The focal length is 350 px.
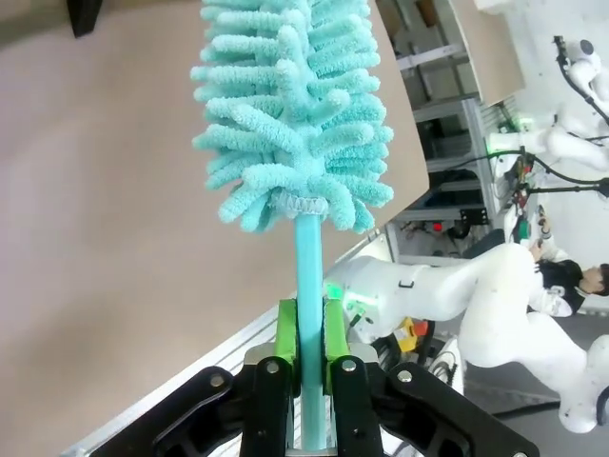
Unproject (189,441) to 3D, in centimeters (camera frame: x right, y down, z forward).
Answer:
(-3.5, 6.2, 8.6)

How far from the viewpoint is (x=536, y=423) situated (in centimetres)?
200.8

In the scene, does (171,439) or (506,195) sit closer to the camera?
(171,439)

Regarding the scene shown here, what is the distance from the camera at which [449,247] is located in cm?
261.0

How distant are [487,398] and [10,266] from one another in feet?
10.564

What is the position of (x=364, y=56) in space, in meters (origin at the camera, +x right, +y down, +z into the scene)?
(0.021, -0.063, 0.111)

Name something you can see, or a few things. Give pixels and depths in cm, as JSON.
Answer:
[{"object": "fluffy turquoise duster", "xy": [290, 106], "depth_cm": 10.1}]

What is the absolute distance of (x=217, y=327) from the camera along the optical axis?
0.425 m

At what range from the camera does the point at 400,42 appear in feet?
7.076

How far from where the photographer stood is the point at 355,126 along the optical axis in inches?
4.20

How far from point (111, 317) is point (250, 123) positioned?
0.336 meters

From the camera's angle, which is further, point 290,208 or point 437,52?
point 437,52

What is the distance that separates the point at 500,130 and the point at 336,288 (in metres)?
1.441

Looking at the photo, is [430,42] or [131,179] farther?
[430,42]

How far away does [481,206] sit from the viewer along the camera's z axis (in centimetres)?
160.4

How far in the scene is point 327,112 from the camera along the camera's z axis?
103 mm

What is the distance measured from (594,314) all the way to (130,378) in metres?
3.903

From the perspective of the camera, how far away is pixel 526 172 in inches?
70.68
